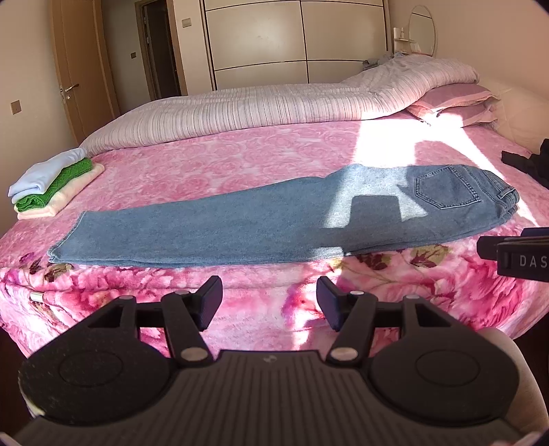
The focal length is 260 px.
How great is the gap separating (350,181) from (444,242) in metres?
0.214

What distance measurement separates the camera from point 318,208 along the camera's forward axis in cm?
41.7

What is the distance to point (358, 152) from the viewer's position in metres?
0.667

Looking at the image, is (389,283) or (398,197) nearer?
(389,283)

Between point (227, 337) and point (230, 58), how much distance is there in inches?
89.45

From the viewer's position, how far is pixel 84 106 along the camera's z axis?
1525 millimetres

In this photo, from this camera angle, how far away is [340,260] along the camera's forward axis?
0.325m

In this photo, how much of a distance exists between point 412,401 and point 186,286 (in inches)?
12.22

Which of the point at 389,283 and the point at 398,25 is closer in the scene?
the point at 389,283

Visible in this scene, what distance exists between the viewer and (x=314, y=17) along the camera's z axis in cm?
170.8

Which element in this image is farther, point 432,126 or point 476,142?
point 432,126

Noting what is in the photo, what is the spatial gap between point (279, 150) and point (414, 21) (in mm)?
1894

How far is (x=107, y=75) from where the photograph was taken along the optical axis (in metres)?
1.747

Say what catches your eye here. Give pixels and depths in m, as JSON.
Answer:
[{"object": "bed", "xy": [240, 165], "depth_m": 0.655}, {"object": "striped duvet", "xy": [257, 110], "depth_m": 0.891}]

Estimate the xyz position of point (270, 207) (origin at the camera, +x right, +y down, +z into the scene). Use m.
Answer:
(0.000, -0.020, 0.430)

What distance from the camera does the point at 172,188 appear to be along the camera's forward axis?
576mm

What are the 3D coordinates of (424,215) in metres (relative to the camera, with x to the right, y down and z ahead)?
(0.250, -0.006, 0.367)

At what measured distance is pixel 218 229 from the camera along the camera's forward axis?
0.392 meters
